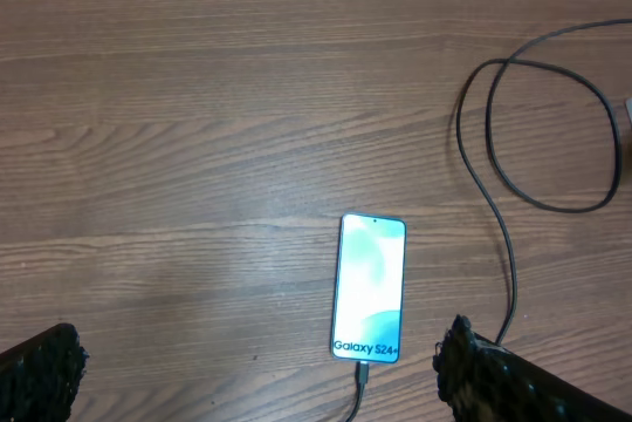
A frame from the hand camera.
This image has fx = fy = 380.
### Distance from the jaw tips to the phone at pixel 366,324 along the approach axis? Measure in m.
0.247 meters more.

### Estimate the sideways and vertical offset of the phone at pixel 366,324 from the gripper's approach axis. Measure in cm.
Move the gripper 10.8 centimeters to the right and 21.9 centimeters down.

